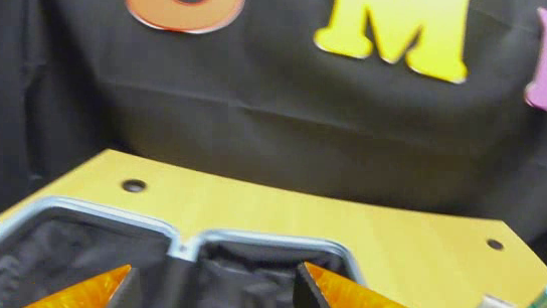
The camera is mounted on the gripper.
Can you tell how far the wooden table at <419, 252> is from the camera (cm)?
54.8 centimetres
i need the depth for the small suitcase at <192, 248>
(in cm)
35.3 centimetres
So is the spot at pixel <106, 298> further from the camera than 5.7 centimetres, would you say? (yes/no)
Yes
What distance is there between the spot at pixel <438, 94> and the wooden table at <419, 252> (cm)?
37.3 centimetres
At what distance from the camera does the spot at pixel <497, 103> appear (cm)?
63.2 centimetres
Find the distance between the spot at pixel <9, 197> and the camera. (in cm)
63.3 centimetres
